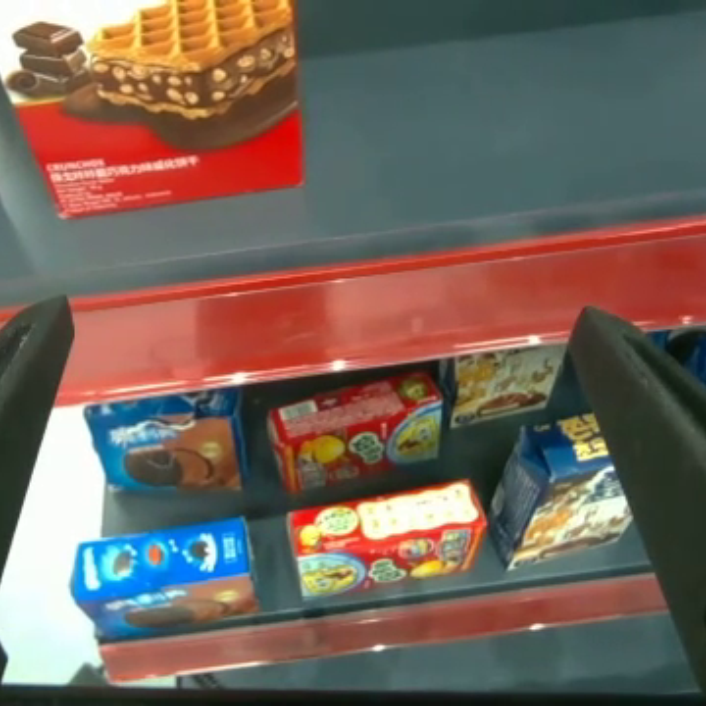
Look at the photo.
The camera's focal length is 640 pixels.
How many cm is the red edge strip from the camera along each axis? The axes are x forward, y right, z up; give signed x, y, z.
49.3, 14.8, -19.9
